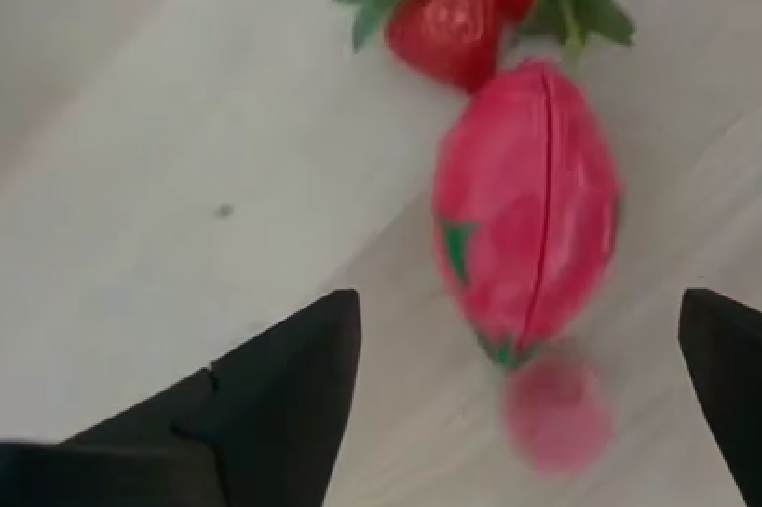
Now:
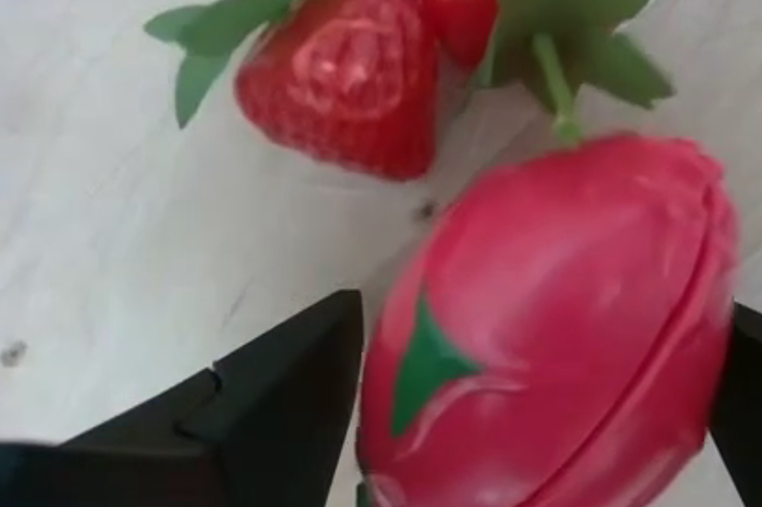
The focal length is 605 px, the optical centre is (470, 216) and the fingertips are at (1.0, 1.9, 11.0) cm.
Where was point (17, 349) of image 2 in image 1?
[226, 210]
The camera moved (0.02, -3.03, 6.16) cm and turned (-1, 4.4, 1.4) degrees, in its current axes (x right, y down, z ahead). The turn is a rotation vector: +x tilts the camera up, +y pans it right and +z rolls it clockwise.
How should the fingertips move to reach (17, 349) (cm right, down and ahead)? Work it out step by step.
In image 1: (226, 210)
Lens distortion: small
Without the rotation = (226, 210) rotated by (1, -4.4, -1.4) degrees = (170, 206)
Parallax in x = 170 - 17 = 153 px
Pixels from centre = 170 - 470 = -300 px
Depth = (focal length × move right - pixels from centre × move ahead) / parallax = (605 × 0.02 - (-300) × 6.16) / 153 = (12.1 - (-1848)) / 153 = 1860.1 / 153 = 12.2 cm
Right of the camera ≈ -9.3 cm
Down from the camera ≈ 2.7 cm
From the fingertips = (right, down, depth) - fingertips = (-9.3, 2.7, 12.2) - (1.0, 1.9, 11.0) = (-10.3, 0.8, 1.2) cm
Between the fingers? no
